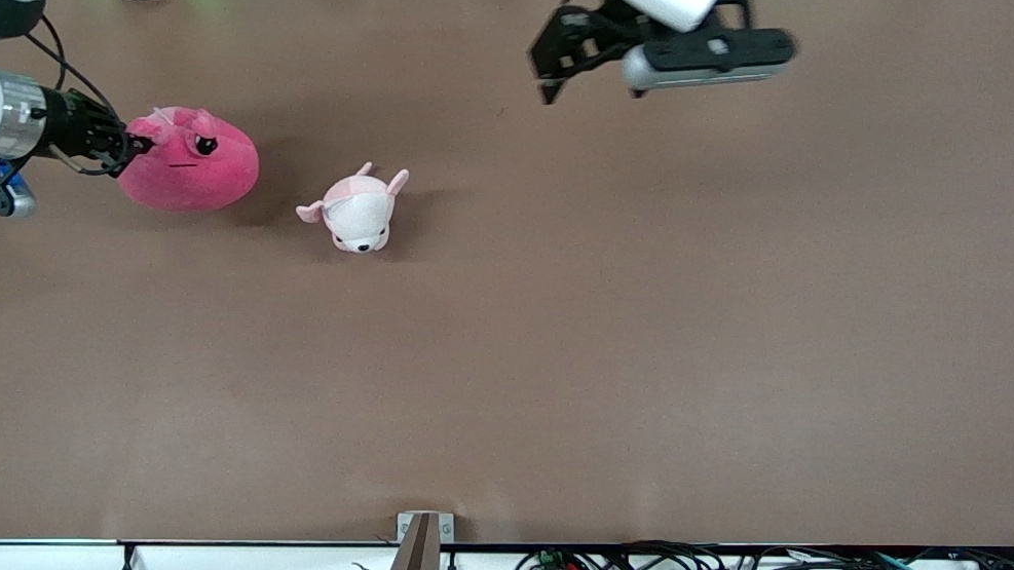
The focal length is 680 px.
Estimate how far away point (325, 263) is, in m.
1.105
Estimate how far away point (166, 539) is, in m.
0.967
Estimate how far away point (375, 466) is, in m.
0.996
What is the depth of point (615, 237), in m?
1.105
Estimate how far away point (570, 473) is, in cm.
98.4
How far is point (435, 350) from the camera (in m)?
1.051
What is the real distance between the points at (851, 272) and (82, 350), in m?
1.222
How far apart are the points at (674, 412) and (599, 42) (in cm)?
69.3
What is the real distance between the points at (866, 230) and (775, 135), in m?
0.210
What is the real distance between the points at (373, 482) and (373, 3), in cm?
82.7
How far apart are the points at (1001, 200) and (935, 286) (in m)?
0.206
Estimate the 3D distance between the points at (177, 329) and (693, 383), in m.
0.802
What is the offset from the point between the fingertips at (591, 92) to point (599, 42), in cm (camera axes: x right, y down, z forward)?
-1.6, -2.5, -9.0
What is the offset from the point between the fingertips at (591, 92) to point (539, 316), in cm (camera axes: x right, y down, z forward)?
3.2, 28.2, 44.1
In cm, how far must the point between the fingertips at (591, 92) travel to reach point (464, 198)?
53.1
